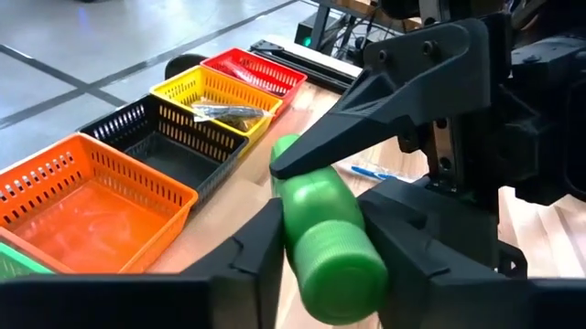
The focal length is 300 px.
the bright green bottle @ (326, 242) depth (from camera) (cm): 8
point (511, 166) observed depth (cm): 12
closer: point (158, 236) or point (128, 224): point (158, 236)
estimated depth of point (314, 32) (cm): 154
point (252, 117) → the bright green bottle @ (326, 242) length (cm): 33
